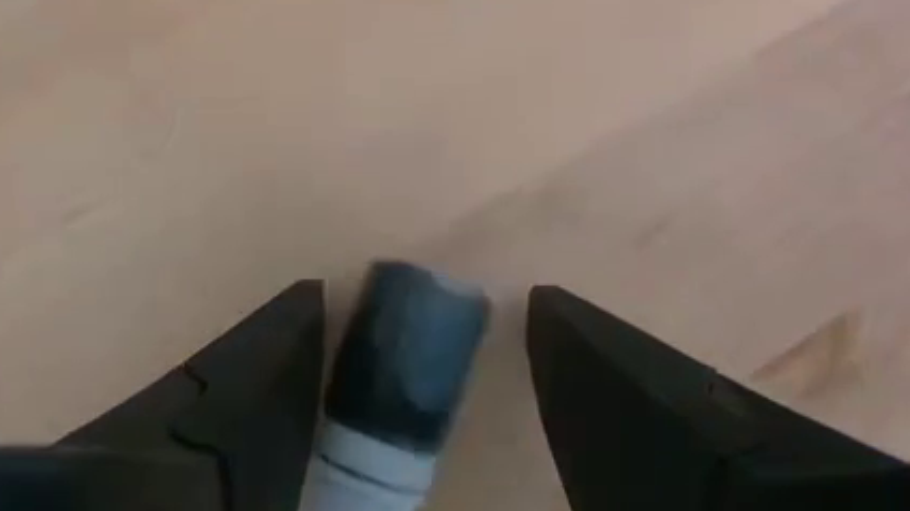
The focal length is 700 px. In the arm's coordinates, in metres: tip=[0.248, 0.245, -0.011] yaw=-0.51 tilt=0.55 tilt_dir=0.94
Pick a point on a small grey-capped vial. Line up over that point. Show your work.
Small grey-capped vial: at (413, 342)
Spot straight below the gripper: (442, 307)
Offset right in the picture ≈ -0.005 m
Offset up in the picture ≈ -0.005 m
Picture right, in the arm's axes = (cos(yaw), sin(yaw)) = (cos(-0.51), sin(-0.51)) = (0.873, -0.488)
Picture up, in the arm's axes = (-sin(yaw), cos(yaw)) = (0.488, 0.873)
Move = offset right × picture right + offset up × picture up = -0.005 × (0.873, -0.488) + (-0.005) × (0.488, 0.873) = (-0.007, -0.002) m
New position = tip + move = (0.248, 0.245) + (-0.007, -0.002) = (0.241, 0.243) m
Length of the move = √((-0.007)² + (-0.002)²) = 0.007 m
Lined up to begin with (within 0.02 m)? 0.007 < 0.02, so yes
